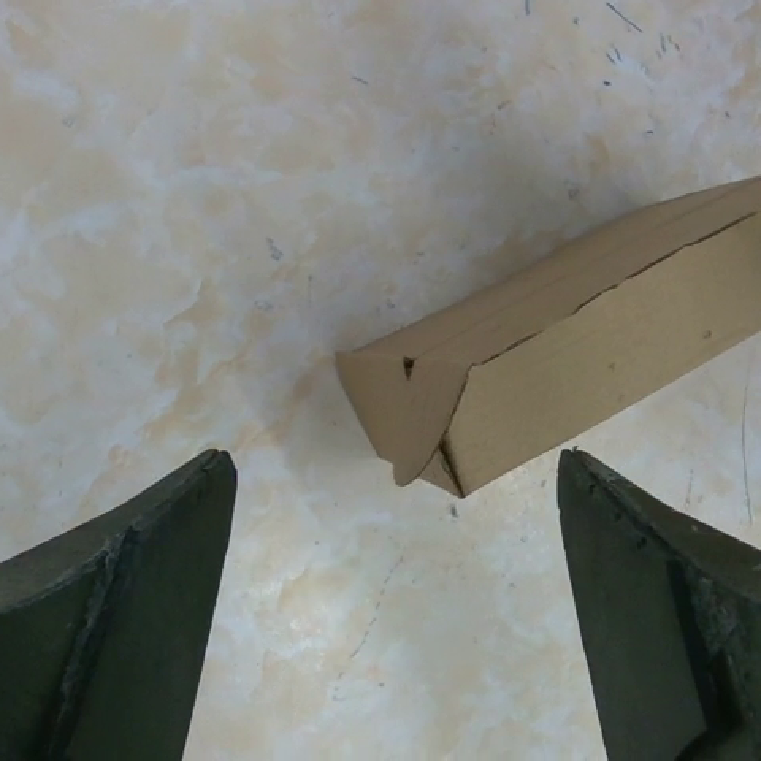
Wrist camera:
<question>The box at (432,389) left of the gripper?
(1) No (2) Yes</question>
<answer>1</answer>
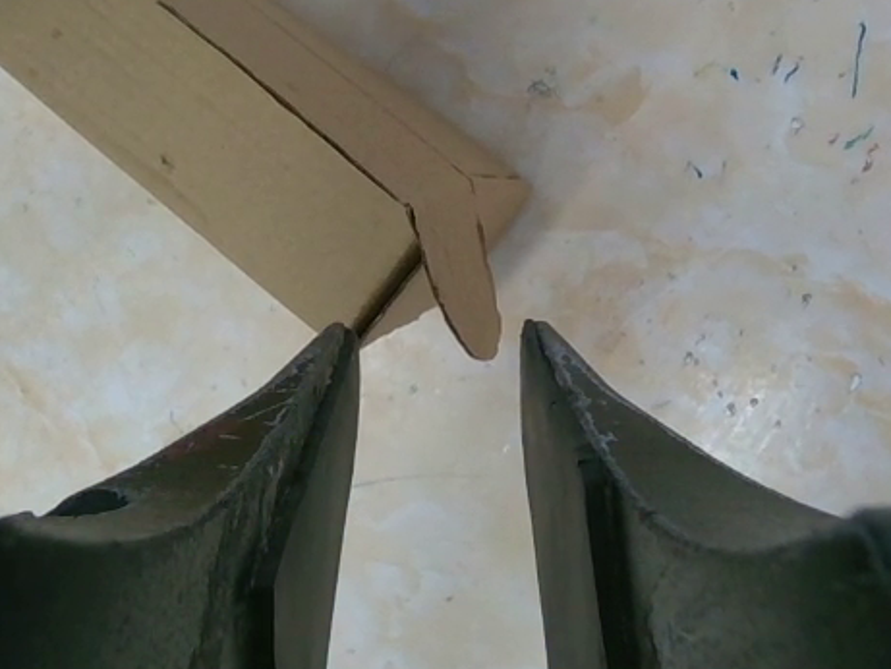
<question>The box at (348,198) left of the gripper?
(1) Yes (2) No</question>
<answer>1</answer>
